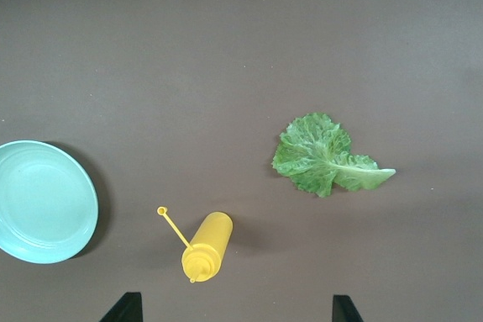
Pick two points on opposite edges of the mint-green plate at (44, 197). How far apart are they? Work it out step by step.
Physical size ≈ 19.6 cm
Edge pixels: (44, 143), (44, 262)
Apparent size = 262 - 143 = 119 px
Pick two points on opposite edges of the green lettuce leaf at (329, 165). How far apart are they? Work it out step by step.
Physical size ≈ 14.0 cm
Edge pixels: (286, 130), (358, 189)
Apparent size = √((358 - 286)² + (189 - 130)²) = 93 px
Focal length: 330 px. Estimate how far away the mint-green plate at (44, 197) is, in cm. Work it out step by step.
Distance from the camera = focal length · physical size / apparent size = 330 · 19.6 / 119 = 54.4 cm
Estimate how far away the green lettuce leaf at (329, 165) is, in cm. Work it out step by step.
Distance from the camera = focal length · physical size / apparent size = 330 · 14.0 / 93 = 49.7 cm
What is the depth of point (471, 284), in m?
0.537
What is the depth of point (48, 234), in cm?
53.4
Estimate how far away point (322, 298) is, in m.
0.550
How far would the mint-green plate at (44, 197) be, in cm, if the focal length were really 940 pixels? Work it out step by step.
Distance from the camera = focal length · physical size / apparent size = 940 · 19.6 / 119 = 154.8 cm
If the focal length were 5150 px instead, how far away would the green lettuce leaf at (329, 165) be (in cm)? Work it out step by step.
Distance from the camera = focal length · physical size / apparent size = 5150 · 14.0 / 93 = 775.3 cm
